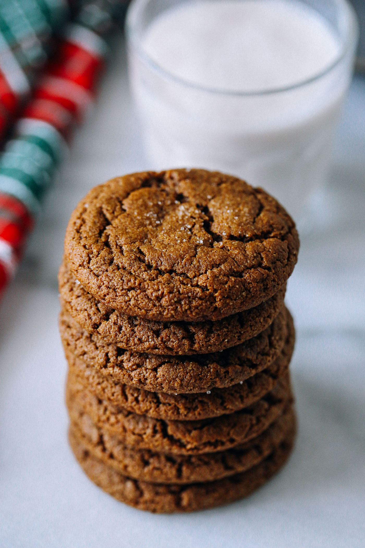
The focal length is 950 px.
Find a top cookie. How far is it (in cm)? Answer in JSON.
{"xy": [181, 245], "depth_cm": 30.5}
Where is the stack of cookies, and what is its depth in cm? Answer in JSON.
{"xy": [179, 336], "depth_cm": 29.8}
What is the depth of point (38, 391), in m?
0.39
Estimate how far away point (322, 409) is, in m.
0.39
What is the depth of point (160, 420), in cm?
32.9
